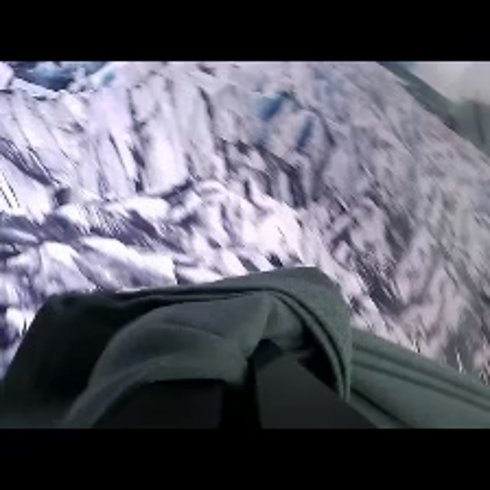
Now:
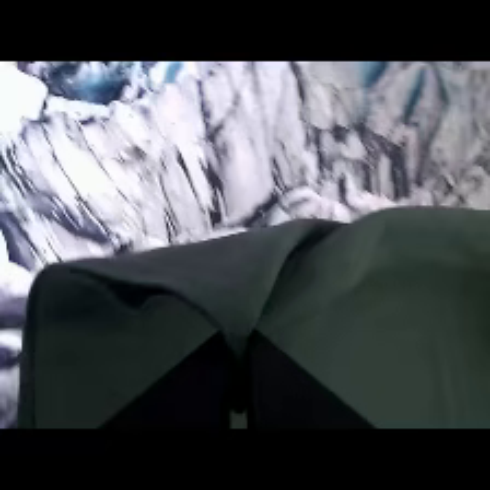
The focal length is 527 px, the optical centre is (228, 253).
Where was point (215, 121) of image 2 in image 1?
[140, 118]
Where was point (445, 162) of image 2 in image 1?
[336, 189]
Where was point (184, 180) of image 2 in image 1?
[114, 154]
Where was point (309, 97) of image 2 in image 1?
[217, 117]
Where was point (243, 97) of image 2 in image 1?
[163, 107]
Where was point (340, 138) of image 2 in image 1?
[243, 152]
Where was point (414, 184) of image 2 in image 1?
[310, 199]
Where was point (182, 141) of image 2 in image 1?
[113, 127]
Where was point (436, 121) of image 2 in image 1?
[325, 156]
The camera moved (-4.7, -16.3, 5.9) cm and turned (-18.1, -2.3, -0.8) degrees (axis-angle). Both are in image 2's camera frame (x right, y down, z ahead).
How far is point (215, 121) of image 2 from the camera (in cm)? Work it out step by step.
Match in image 1: (140, 118)
Lens distortion: small
Without the rotation = (140, 118) rotated by (18.1, 2.3, 0.8) degrees = (154, -82)
Shift in y = -82 - 121 = -203 px
Pixels from centre = -82 - 253 = -335 px
Depth = (focal length × move down - pixels from centre × move ahead) / shift = (527 × (-16.3) - (-335) × 5.9) / (-203) = (-8590.1 - (-1976.5)) / (-203) = -6613.6 / (-203) = 32.6 cm
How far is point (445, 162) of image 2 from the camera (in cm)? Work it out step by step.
Match in image 1: (336, 189)
Lens distortion: small
Without the rotation = (336, 189) rotated by (18.1, 2.3, 0.8) degrees = (372, 7)
Shift in y = 7 - 162 = -155 px
Pixels from centre = 7 - 253 = -246 px
Depth = (focal length × move down - pixels from centre × move ahead) / shift = (527 × (-16.3) - (-246) × 5.9) / (-155) = (-8590.1 - (-1451.4)) / (-155) = -7138.7 / (-155) = 46.1 cm
